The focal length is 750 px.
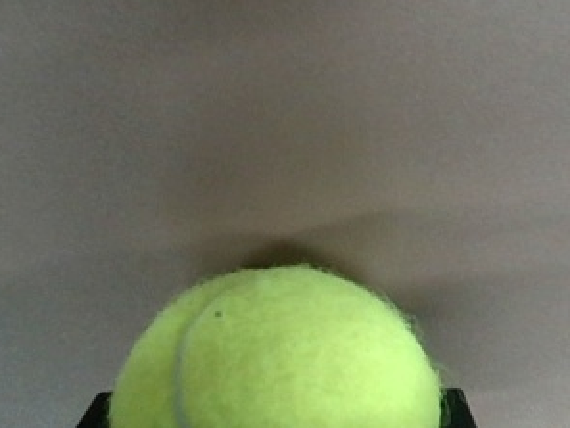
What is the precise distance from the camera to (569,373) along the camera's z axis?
18.0 cm

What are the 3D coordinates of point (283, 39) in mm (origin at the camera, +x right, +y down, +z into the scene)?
(0, -33, 139)

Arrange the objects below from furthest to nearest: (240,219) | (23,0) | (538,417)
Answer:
(538,417) > (240,219) > (23,0)

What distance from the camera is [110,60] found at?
14.2 cm

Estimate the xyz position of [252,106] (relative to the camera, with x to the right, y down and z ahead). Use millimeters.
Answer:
(-6, -21, 146)

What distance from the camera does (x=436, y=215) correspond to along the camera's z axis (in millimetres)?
158

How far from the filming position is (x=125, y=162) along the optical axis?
153 mm

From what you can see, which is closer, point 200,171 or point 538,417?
point 200,171

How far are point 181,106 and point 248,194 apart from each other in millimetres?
24

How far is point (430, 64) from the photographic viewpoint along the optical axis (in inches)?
5.55

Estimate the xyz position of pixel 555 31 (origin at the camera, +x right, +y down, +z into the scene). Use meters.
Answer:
(0.052, -0.035, 0.137)

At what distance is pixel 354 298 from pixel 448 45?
5.2 cm

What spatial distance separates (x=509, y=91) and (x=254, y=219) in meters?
0.059

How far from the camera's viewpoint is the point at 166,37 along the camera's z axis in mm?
140

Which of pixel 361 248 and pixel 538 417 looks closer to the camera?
pixel 361 248

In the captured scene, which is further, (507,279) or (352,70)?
(507,279)

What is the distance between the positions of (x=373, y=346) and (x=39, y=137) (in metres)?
0.077

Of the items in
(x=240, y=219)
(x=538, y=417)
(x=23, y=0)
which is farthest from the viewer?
(x=538, y=417)

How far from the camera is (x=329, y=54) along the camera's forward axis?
140 mm

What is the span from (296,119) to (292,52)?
0.014m

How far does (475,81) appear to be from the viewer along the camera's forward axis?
142 mm

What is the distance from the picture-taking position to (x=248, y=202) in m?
0.158

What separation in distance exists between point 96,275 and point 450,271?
0.078m
